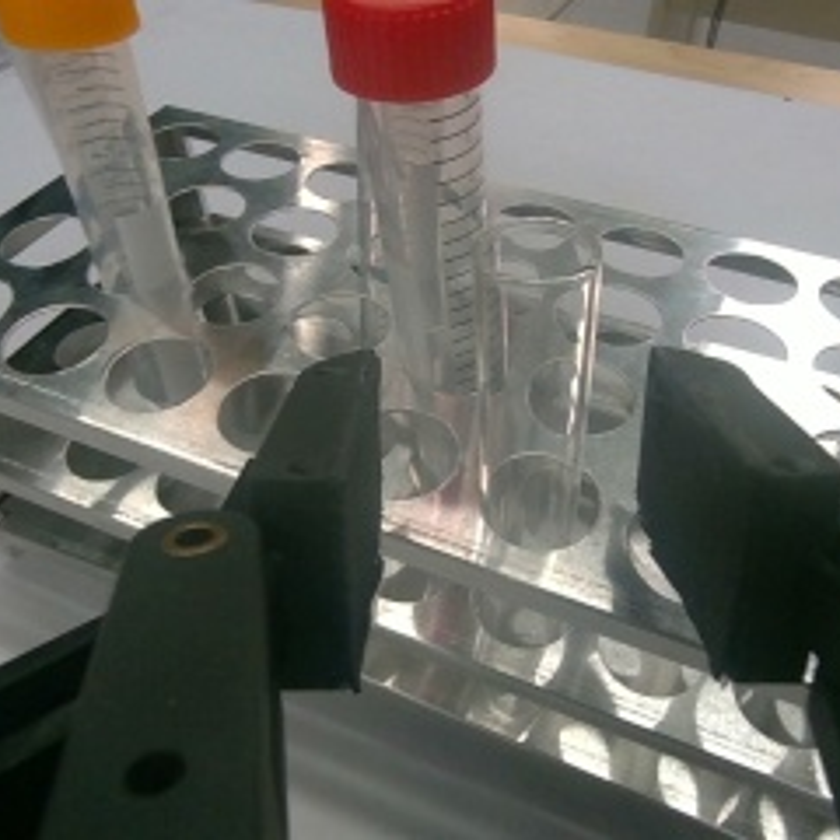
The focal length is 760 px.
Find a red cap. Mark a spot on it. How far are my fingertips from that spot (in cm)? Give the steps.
Where the fingertips would meet: pixel (517, 478), depth: about 11.2 cm
Red cap: pixel (411, 43), depth: about 8.8 cm
Ahead = object depth - fingertip depth = 8.8 - 11.2 = -2.4 cm
Right of the fingertips: about -1.4 cm
Down from the fingertips: about -5.2 cm
Distance = sqrt(ahead^2 + right^2 + down^2) = sqrt((-2.4)^2 + (-1.4)^2 + (-5.2)^2) = 5.9 cm
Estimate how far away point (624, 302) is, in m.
0.154
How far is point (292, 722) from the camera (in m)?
0.166
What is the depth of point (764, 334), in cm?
14.7
